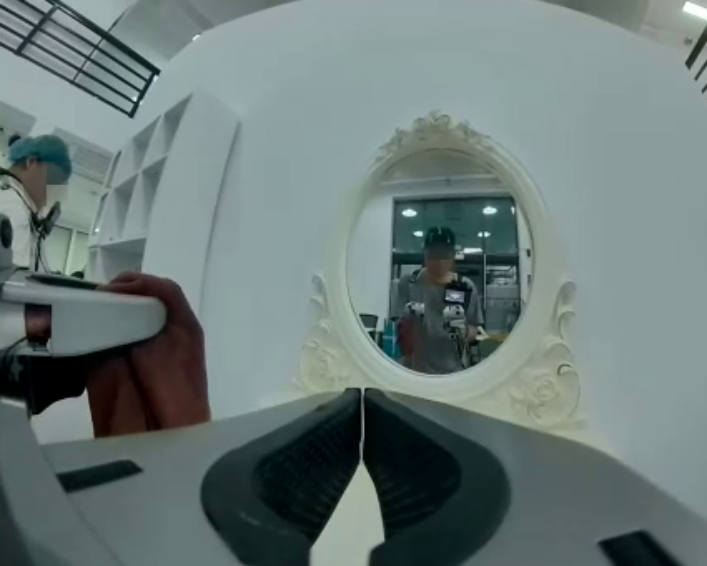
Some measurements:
In the comparison between pixel <489, 358> and pixel <260, 285>, the closer to the camera is pixel <489, 358>.
In the comparison between pixel <311, 39> and pixel <523, 375>, the closer to the camera is pixel <523, 375>.
In the comparison between pixel <468, 205> and pixel <331, 410>, the closer to the camera is pixel <331, 410>.
